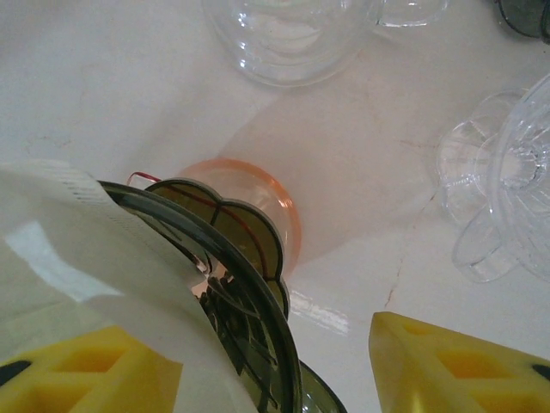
### What's the distance from my viewpoint to point column 63, row 134?
A: 24.6 cm B: 44.0 cm
A

### Which one is deeper in the image, point column 181, row 317 or point column 143, row 104?
A: point column 181, row 317 B: point column 143, row 104
B

### Can you tell how much farther the camera is from point column 313, row 60 than from point column 131, row 332?
A: 14.8 cm B: 21.0 cm C: 29.7 cm
A

### Point column 180, row 110 is how far from the camera?
A: 6.0 cm B: 23.5 cm C: 11.8 cm
B

### Give the depth of point column 509, row 274 relative to the camera.
A: 23.2 cm B: 10.8 cm
A

### distance from point column 313, row 60 to point column 509, row 274?
A: 87.6 cm B: 41.7 cm C: 184.2 cm D: 19.8 cm
D

